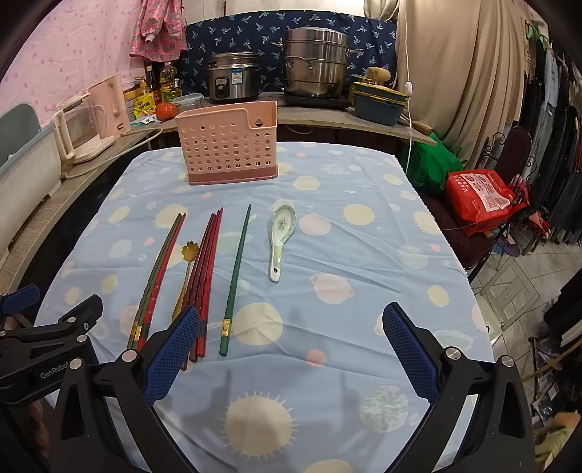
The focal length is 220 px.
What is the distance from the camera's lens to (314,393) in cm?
17.6

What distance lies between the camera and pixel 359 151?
559mm

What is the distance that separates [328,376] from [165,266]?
24.5 centimetres

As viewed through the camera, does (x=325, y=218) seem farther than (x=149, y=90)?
No

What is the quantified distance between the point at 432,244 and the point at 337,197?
0.184 m

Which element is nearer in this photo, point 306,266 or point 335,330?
point 335,330

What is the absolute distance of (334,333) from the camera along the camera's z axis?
220 mm

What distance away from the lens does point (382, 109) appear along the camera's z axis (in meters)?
0.676

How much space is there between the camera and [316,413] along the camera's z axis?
16.2 centimetres

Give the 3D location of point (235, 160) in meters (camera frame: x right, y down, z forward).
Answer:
(-0.107, -0.158, 0.395)

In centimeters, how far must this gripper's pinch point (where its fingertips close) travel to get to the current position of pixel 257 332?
11.1

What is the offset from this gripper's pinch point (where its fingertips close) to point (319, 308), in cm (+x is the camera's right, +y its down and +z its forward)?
(2.9, 3.4, 11.2)

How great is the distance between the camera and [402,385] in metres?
0.175

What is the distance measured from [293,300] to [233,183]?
278 millimetres

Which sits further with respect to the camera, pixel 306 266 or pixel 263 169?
pixel 263 169

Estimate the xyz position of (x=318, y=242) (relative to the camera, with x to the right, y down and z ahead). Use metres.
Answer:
(0.035, -0.003, 0.311)

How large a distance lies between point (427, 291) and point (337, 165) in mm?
339

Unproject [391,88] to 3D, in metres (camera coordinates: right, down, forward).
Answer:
(0.523, -0.823, 0.898)

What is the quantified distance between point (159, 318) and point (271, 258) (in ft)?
0.527

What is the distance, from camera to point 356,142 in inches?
32.44

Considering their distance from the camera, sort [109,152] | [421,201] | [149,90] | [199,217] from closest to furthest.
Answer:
1. [199,217]
2. [421,201]
3. [109,152]
4. [149,90]

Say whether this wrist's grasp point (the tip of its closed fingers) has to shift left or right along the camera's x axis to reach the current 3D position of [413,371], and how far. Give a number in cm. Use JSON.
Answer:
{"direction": "right", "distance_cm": 4.9}

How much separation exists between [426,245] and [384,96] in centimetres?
63.1

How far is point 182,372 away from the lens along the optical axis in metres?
0.181

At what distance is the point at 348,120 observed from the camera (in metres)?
0.717

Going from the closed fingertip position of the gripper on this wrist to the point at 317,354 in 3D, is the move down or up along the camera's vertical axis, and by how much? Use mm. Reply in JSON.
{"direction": "down", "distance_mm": 72}

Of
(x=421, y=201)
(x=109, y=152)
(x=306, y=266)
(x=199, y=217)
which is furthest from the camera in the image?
(x=109, y=152)
